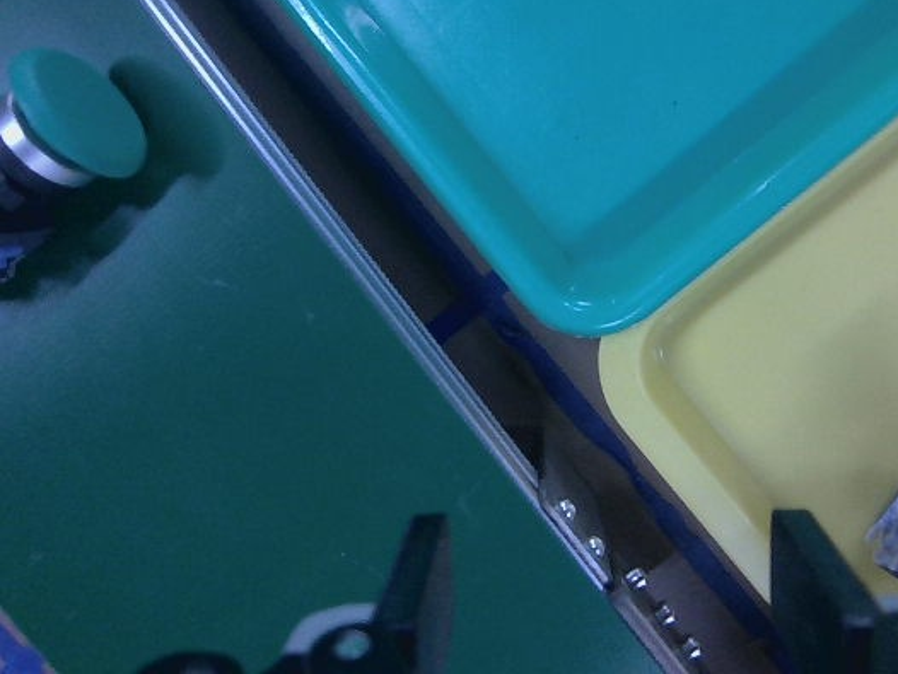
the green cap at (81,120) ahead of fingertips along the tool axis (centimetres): 6.2
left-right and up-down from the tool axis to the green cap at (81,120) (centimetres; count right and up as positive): [-13.7, 9.0]
